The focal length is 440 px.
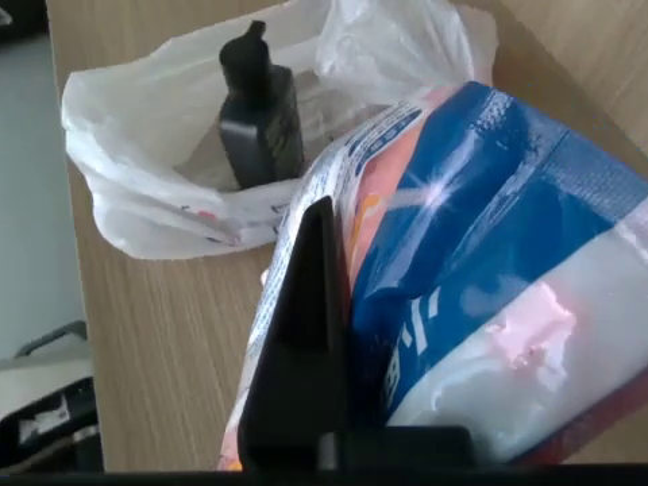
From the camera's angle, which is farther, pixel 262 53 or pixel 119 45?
pixel 119 45

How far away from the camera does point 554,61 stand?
0.397 meters

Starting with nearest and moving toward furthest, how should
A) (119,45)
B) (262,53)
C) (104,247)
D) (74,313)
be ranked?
1. (262,53)
2. (104,247)
3. (119,45)
4. (74,313)

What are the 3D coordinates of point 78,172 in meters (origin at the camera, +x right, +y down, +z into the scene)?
(-0.225, -0.065, 0.396)

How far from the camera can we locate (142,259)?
0.358 meters

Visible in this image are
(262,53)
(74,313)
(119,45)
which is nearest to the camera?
(262,53)

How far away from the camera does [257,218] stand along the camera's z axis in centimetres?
33.0

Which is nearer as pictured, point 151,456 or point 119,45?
point 151,456

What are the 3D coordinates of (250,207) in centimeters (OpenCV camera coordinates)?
(-5.4, -2.6, 32.1)

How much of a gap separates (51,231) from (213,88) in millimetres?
1089

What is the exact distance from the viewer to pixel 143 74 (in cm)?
37.8

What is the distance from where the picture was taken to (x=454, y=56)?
13.45 inches

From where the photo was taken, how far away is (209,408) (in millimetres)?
309

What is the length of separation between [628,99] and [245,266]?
12.60 inches

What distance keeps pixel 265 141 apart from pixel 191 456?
22.1 cm

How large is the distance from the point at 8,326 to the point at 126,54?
993mm

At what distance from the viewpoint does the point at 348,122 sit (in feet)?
1.295

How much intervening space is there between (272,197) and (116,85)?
173 millimetres

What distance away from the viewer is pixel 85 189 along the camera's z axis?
386mm

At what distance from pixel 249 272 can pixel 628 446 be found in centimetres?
29.3

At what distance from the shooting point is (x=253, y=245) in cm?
35.4

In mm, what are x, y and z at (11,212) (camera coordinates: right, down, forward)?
(-927, -90, 1271)
